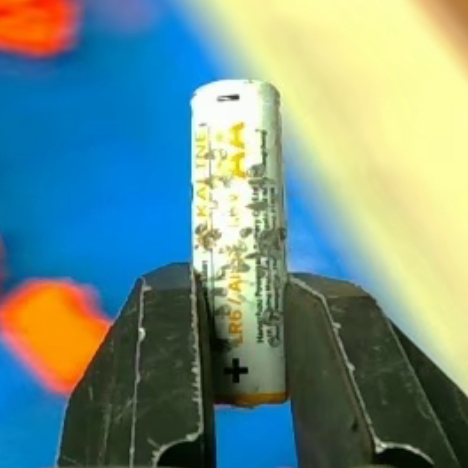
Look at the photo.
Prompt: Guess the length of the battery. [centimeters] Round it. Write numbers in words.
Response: five centimetres

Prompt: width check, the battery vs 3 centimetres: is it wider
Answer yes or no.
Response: no

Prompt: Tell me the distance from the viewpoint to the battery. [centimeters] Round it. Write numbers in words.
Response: eleven centimetres

